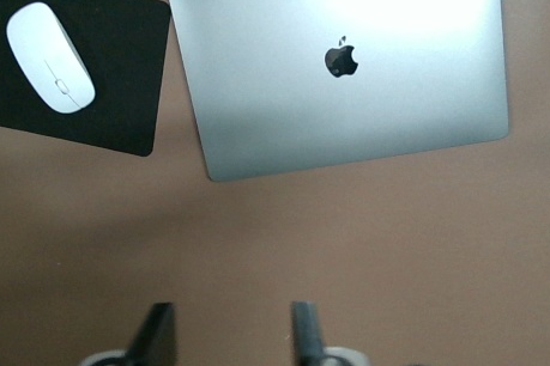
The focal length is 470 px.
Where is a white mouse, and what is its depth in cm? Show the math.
Pixel: (47, 56)
Endpoints: (20, 8), (77, 111)
Size in pixels = √((77 - 20)² + (111 - 8)²) = 118 px
Physical size ≈ 11.3 cm
Depth = focal length · physical size / size in pixels = 470 · 11.3 / 118 = 45.0 cm
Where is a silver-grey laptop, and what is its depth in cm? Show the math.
Pixel: (345, 50)
Endpoints: (188, 86), (502, 21)
Size in pixels = √((502 - 188)² + (86 - 21)²) = 321 px
Physical size ≈ 30.4 cm
Depth = focal length · physical size / size in pixels = 470 · 30.4 / 321 = 44.5 cm
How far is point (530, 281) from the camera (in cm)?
49.3
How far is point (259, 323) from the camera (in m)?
0.535
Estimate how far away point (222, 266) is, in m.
0.521
